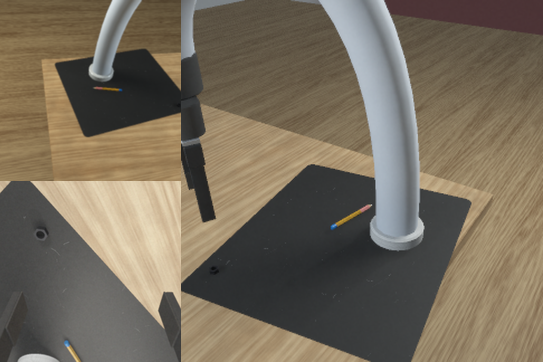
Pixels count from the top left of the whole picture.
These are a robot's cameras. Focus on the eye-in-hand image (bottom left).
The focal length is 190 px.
Determine if the nut at pixel (39, 236) is positioned left of the end effector. (Y/N) Y.
Robot self-check: advance 0.04 m in gripper direction; still short of the pencil at pixel (72, 351)? (Y/N) Y.
How far to the left or right of where the gripper is pointing is the pencil at pixel (72, 351) (meters)? 0.034 left
